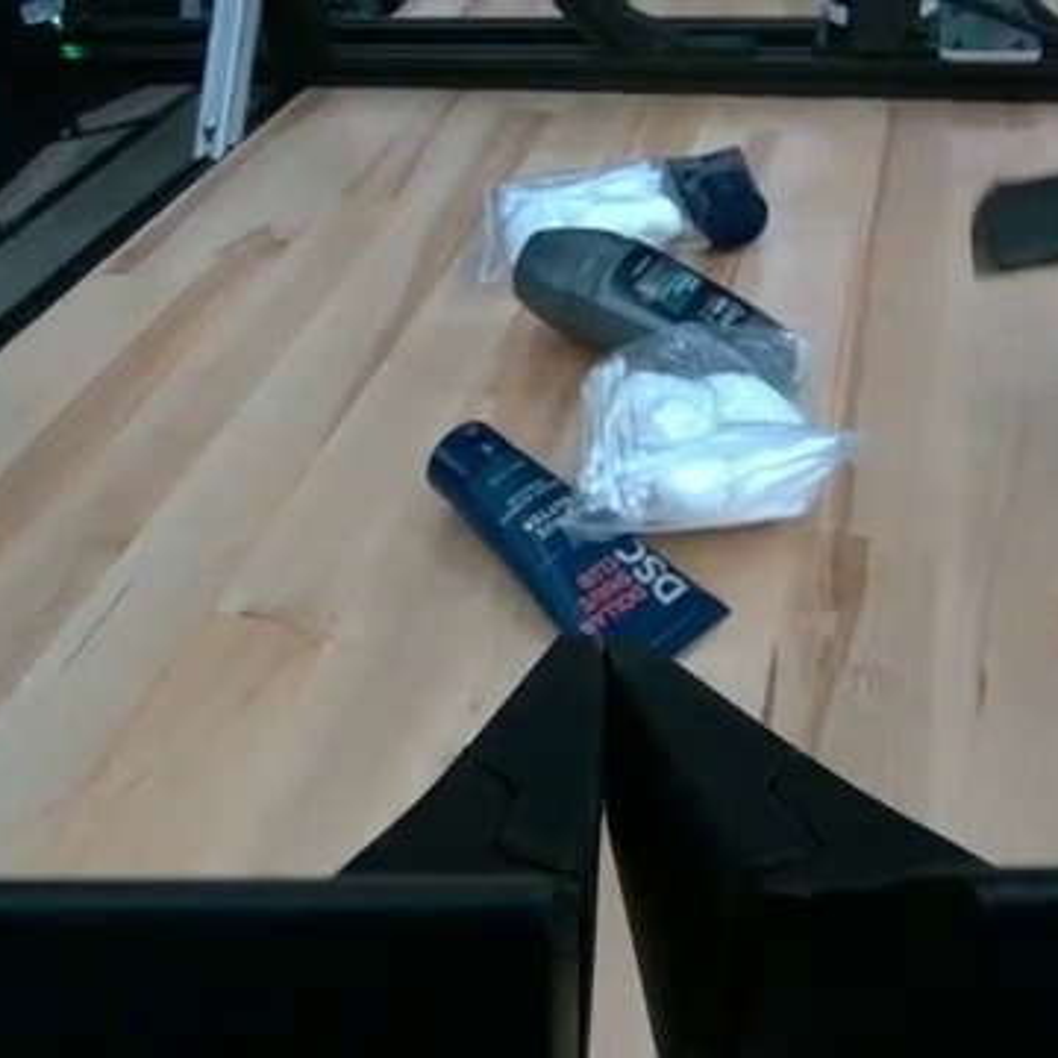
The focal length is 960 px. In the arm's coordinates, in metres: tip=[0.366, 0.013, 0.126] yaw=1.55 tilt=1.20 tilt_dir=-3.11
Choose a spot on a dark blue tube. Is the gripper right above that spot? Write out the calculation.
Dark blue tube: pixel (565, 548)
Going straight down, the gripper lands: below the picture
Gap right in the picture ≈ -0.013 m
Gap up in the picture ≈ 0.141 m
Picture right, in the arm's axes = (cos(yaw), sin(yaw)) = (cos(1.55), sin(1.55)) = (0.021, 1.000)
Picture up, in the arm's axes = (-sin(yaw), cos(yaw)) = (-1.000, 0.021)
Move = gap right × picture right + gap up × picture up = -0.013 × (0.021, 1.000) + 0.141 × (-1.000, 0.021) = (-0.141, -0.010) m
Goal = tip + move = (0.366, 0.013) + (-0.141, -0.010) = (0.225, 0.003) m
Length of the move = √((-0.141)² + (-0.010)²) = 0.141 m
Lined up (within 0.02 m)? 0.141 ≥ 0.02, so no
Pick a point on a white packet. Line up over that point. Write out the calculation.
White packet: pixel (692, 442)
Going straight down, the gripper lands: below the picture
Gap right in the picture ≈ 0.028 m
Gap up in the picture ≈ 0.169 m
Picture right, in the arm's axes = (cos(yaw), sin(yaw)) = (cos(1.55), sin(1.55)) = (0.021, 1.000)
Picture up, in the arm's axes = (-sin(yaw), cos(yaw)) = (-1.000, 0.021)
Move = gap right × picture right + gap up × picture up = 0.028 × (0.021, 1.000) + 0.169 × (-1.000, 0.021) = (-0.168, 0.032) m
Goal = tip + move = (0.366, 0.013) + (-0.168, 0.032) = (0.198, 0.045) m
Length of the move = √((-0.168)² + 0.032²) = 0.171 m
Lined up to begin with (within 0.02 m)? 0.171 ≥ 0.02, so no
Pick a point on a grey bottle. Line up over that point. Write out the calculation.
Grey bottle: pixel (615, 286)
Going straight down, the gripper lands: below the picture
Gap right in the picture ≈ 0.011 m
Gap up in the picture ≈ 0.255 m
Picture right, in the arm's axes = (cos(yaw), sin(yaw)) = (cos(1.55), sin(1.55)) = (0.021, 1.000)
Picture up, in the arm's axes = (-sin(yaw), cos(yaw)) = (-1.000, 0.021)
Move = gap right × picture right + gap up × picture up = 0.011 × (0.021, 1.000) + 0.255 × (-1.000, 0.021) = (-0.255, 0.016) m
Goal = tip + move = (0.366, 0.013) + (-0.255, 0.016) = (0.111, 0.029) m
Length of the move = √((-0.255)² + 0.016²) = 0.256 m
Lined up to begin with (within 0.02 m)? 0.256 ≥ 0.02, so no
